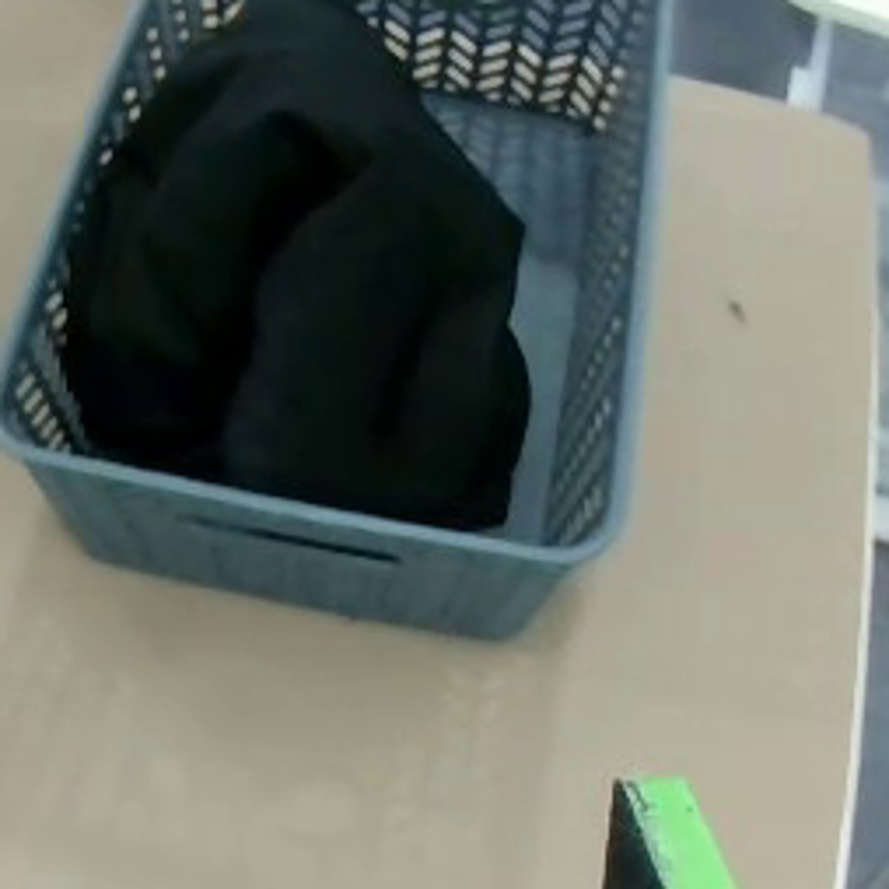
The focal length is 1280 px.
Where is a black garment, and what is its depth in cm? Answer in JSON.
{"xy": [299, 302], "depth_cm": 41.8}
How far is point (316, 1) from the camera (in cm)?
44.8
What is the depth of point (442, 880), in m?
0.491
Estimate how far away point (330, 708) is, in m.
0.518
